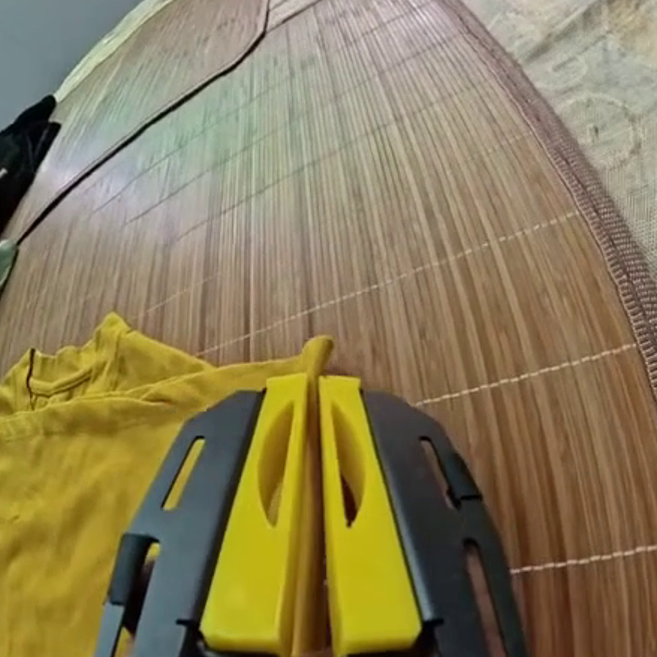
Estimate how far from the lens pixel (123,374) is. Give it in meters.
roughly 0.30 meters
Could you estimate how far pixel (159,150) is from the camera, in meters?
roughly 0.46 meters
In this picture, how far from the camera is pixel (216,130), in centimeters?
roughly 40 centimeters
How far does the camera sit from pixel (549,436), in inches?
roughly 6 inches
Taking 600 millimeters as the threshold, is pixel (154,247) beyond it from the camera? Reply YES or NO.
NO
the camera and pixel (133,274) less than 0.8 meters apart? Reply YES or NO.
YES
